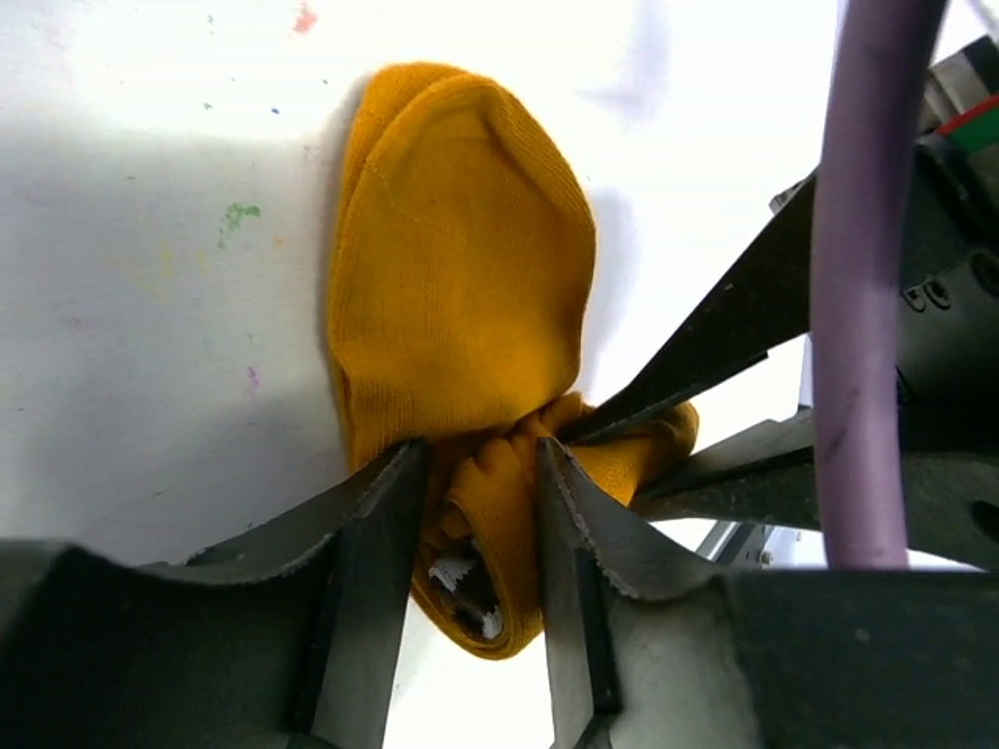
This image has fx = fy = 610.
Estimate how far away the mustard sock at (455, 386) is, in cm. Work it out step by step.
Actual size ≈ 12.8 cm
Opposite edges: (442, 630), (472, 75)
Size in pixels = √((472 - 442)² + (630 - 75)²) = 556 px
Distance from the camera = focal length · actual size / size in pixels = 610 · 12.8 / 556 = 14.0 cm
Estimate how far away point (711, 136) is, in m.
0.29
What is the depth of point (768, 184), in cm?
38.7
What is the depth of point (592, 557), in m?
0.08
